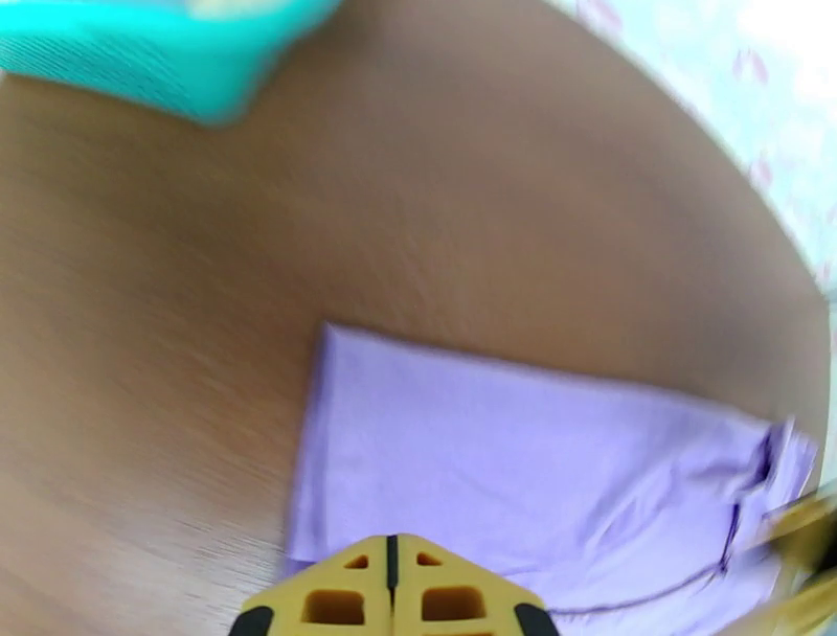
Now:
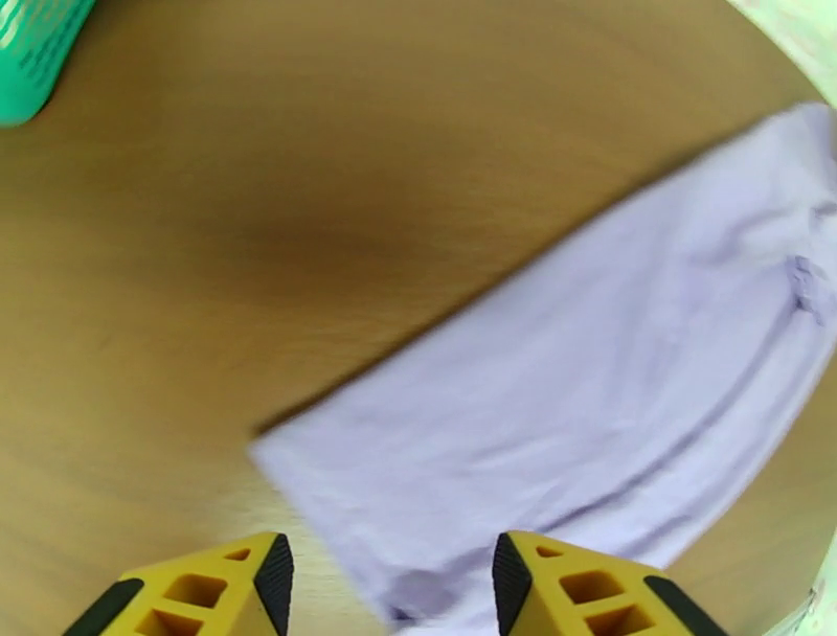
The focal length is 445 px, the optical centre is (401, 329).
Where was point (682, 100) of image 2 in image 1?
[723, 280]
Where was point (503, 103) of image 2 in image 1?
[634, 275]
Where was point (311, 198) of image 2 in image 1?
[518, 328]
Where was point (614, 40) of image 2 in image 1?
[692, 228]
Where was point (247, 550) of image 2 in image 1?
on the gripper
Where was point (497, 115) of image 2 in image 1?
[630, 285]
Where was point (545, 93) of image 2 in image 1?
[655, 271]
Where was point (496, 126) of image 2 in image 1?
[629, 294]
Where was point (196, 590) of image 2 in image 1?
on the gripper
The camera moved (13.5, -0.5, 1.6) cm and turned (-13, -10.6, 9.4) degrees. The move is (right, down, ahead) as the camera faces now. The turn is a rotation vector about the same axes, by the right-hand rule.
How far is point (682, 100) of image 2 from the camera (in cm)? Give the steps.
Same point in image 1: (723, 280)
Lens distortion: too large to triangulate
Depth by eye ≈ 21.3 cm
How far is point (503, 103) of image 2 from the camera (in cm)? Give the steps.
Same point in image 1: (634, 275)
Lens distortion: too large to triangulate
Depth by eye ≈ 19.7 cm
